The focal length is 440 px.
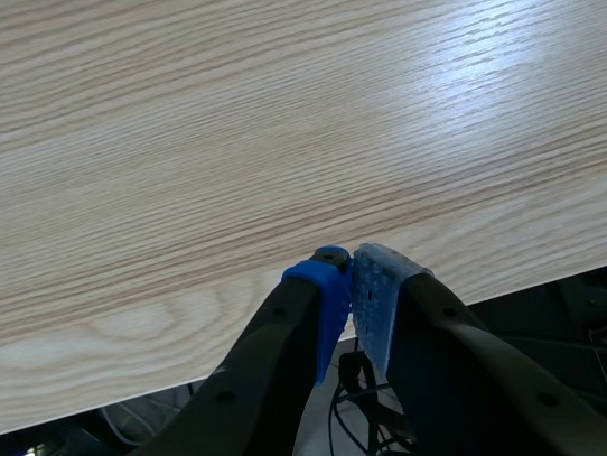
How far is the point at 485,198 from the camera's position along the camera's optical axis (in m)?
0.17

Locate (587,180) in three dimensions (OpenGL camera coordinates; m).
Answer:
(0.111, 0.018, -0.168)

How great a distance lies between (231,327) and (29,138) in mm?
129

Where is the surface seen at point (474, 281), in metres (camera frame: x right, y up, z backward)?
(0.066, -0.021, -0.167)

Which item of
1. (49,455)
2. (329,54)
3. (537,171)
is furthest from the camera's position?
(49,455)

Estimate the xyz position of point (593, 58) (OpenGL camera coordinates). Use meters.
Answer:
(0.118, 0.069, -0.177)

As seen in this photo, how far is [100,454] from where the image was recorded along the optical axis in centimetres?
78.6

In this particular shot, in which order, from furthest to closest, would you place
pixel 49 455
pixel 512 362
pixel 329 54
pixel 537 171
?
1. pixel 49 455
2. pixel 329 54
3. pixel 537 171
4. pixel 512 362

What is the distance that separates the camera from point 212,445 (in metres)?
0.06

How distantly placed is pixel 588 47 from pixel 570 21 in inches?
0.53

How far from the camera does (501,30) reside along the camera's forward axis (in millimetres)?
184

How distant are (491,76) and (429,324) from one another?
0.14 meters

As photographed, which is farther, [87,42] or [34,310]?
[87,42]

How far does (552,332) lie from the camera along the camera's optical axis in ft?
1.22

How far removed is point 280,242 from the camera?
7.09 inches

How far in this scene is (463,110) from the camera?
0.591 feet

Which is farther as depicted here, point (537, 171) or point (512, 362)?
point (537, 171)

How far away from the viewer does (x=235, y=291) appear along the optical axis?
0.18 metres

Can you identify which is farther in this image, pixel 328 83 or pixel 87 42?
pixel 87 42

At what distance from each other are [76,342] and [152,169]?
0.08m

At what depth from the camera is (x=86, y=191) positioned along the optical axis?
19.6 cm

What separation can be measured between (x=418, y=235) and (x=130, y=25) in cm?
16.3
